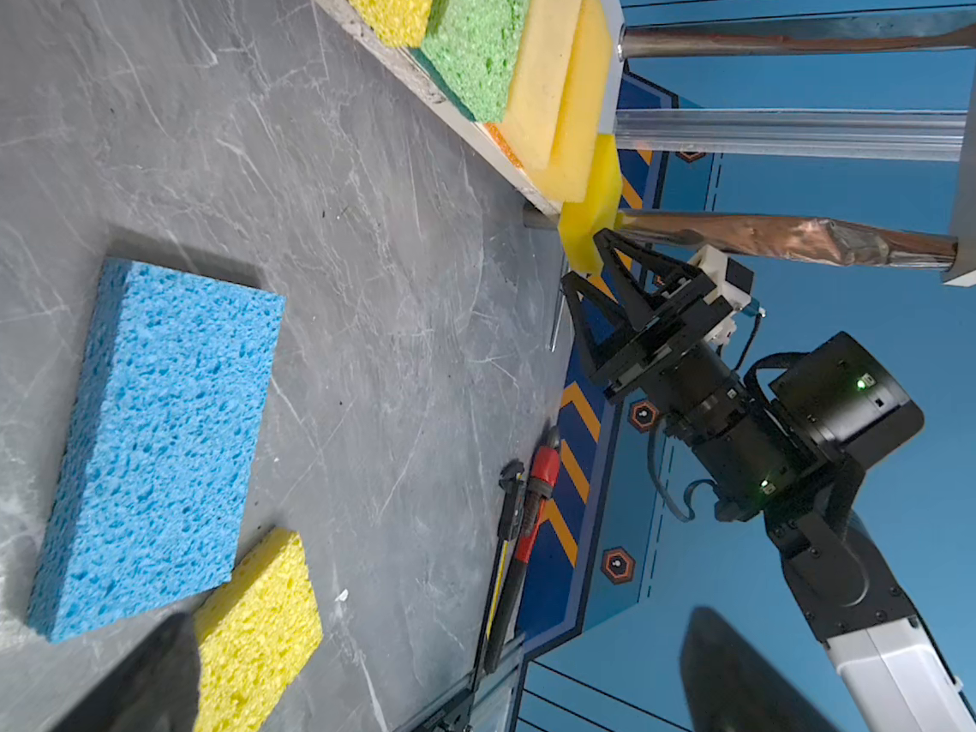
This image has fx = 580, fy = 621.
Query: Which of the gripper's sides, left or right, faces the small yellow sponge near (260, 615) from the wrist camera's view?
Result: Left
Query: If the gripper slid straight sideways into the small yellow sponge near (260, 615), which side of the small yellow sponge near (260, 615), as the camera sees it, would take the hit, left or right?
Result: Right
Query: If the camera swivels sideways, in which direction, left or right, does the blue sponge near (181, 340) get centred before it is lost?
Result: Left
